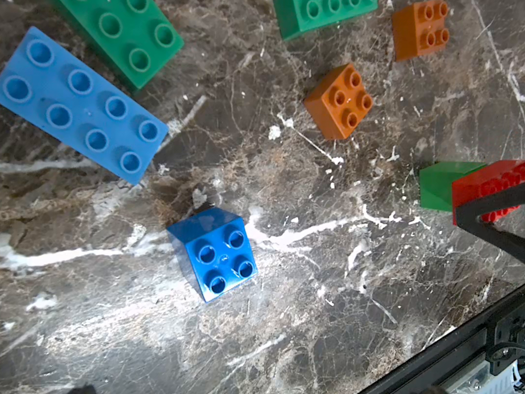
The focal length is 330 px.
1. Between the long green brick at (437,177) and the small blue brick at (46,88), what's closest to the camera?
the small blue brick
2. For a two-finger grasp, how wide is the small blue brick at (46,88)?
3.1 centimeters
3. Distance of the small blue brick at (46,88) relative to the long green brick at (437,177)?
27.3 centimeters
